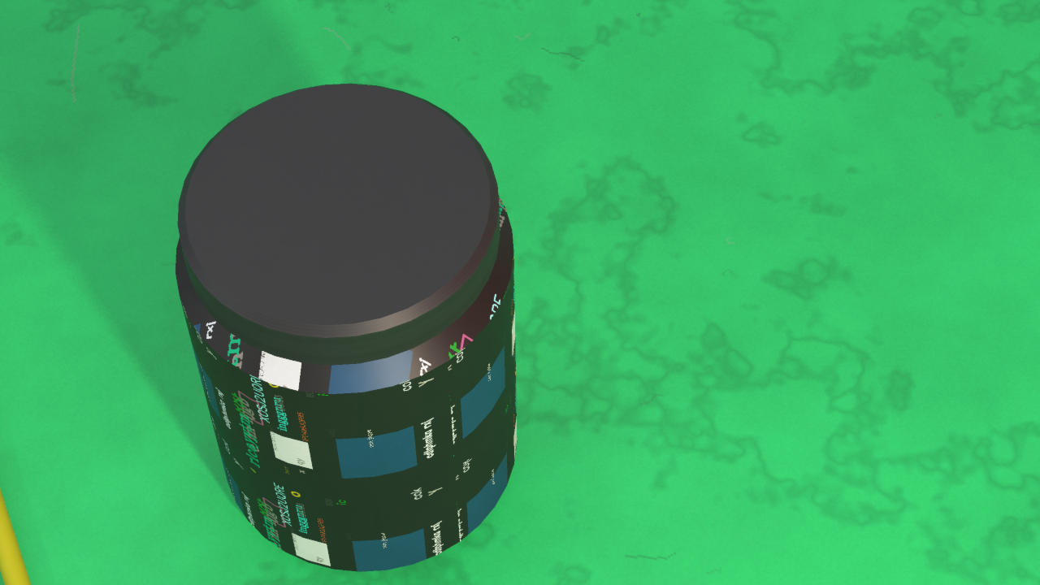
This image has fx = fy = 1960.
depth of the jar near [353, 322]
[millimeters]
431
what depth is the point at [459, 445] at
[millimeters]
482
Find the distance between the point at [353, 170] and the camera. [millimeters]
456
